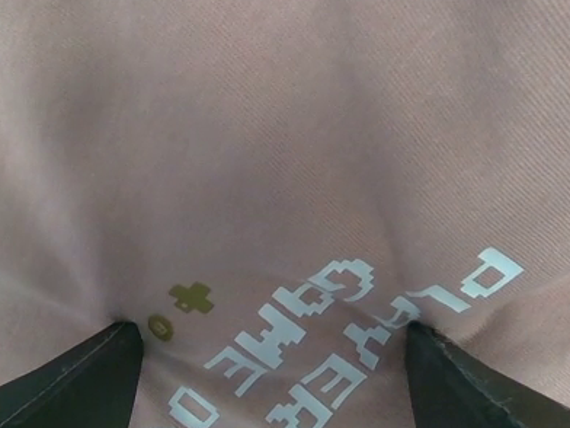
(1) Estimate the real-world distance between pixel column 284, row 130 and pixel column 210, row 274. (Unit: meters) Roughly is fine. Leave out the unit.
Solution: 0.04
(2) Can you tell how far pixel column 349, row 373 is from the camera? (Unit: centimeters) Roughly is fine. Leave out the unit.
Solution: 14
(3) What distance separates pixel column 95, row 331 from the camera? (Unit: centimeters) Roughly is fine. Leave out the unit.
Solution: 15
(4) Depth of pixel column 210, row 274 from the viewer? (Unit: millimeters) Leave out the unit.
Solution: 130
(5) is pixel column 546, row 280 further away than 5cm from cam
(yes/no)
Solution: yes
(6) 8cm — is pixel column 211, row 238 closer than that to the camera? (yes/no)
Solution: no
